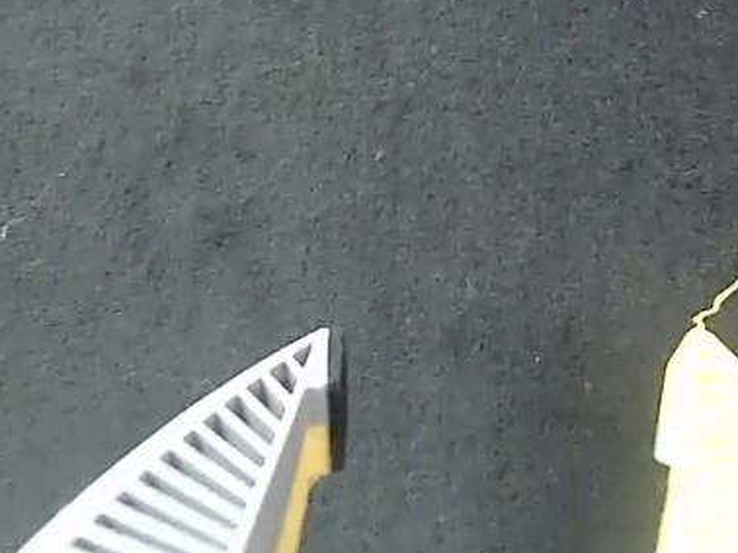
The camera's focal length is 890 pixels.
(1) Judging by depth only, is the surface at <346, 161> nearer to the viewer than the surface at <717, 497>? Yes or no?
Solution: No.
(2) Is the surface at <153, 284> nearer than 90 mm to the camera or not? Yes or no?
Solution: No.
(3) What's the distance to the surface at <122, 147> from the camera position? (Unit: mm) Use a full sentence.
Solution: In camera coordinates, the surface at <122, 147> has a depth of 214 mm.
